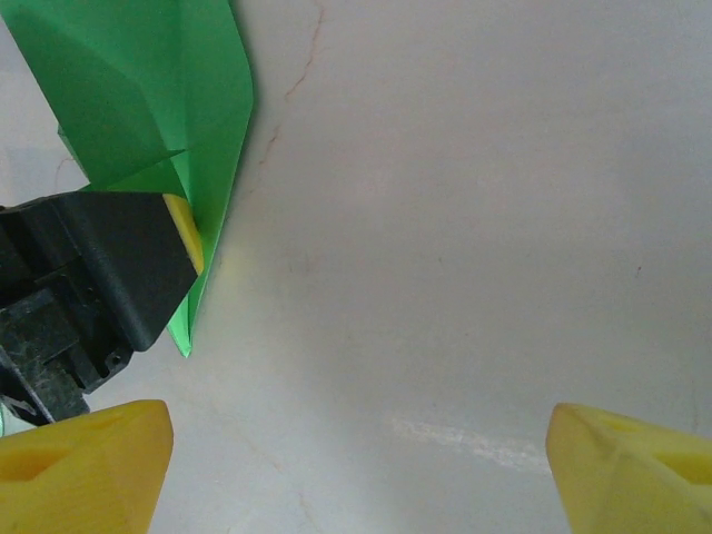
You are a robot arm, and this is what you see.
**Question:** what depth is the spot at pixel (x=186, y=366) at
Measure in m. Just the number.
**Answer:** 0.230

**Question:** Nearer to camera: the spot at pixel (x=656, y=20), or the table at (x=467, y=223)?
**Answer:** spot at pixel (x=656, y=20)

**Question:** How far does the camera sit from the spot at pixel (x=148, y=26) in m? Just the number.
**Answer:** 0.190

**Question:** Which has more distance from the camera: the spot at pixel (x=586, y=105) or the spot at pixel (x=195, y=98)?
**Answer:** spot at pixel (x=195, y=98)

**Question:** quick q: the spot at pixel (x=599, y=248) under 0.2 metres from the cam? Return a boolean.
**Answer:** True

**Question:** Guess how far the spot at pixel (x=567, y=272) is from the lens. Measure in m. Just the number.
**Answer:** 0.117

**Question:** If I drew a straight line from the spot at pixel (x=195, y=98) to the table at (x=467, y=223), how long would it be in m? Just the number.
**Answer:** 0.131

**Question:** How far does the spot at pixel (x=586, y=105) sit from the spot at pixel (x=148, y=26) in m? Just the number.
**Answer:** 0.182

